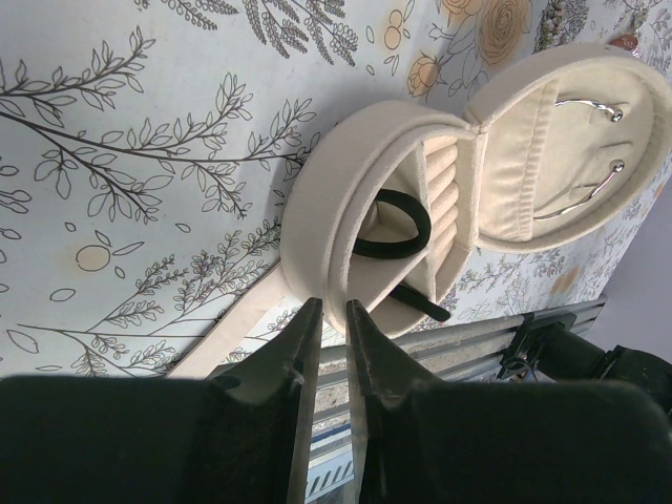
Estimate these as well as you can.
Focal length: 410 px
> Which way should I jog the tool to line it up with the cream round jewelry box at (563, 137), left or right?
right
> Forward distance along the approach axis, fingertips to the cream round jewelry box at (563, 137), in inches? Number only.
3.0
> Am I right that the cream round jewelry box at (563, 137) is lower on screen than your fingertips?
no
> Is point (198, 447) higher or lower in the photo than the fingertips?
lower
